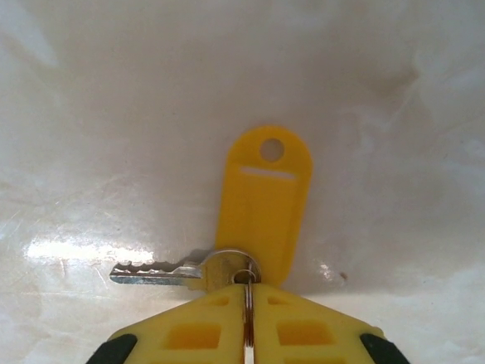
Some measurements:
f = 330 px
[request] If the yellow tag seen at x=264, y=193 tows the keys seen at x=161, y=272 behind it, which way is the pair heading in the image, right or left?
[reply] right
[request] If this image were rotated 180 degrees, on which side of the yellow tag seen at x=264, y=193 would the keys seen at x=161, y=272 be, left or right?
[reply] right
[request] If you scatter-plot the objects' pixel coordinates on matplotlib's default y-up axes without inverting them, which of the keys seen at x=161, y=272 or the yellow tag seen at x=264, y=193 is plotted lower?
[reply] the yellow tag
[request] If you index the photo as a matrix with rows counted from the top, does the keys seen at x=161, y=272 sit in an earlier row than the yellow tag seen at x=264, y=193?
[reply] no
